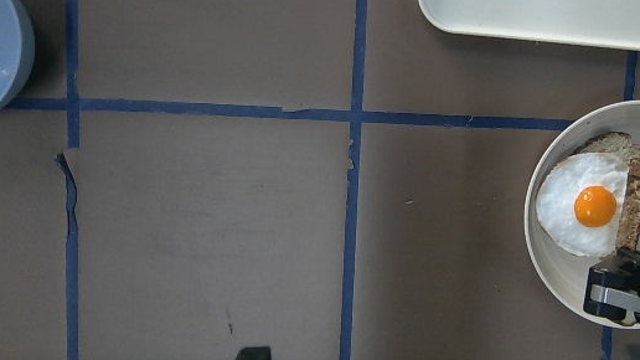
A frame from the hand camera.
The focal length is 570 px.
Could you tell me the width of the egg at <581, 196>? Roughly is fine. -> I'd put it at 7 centimetres.
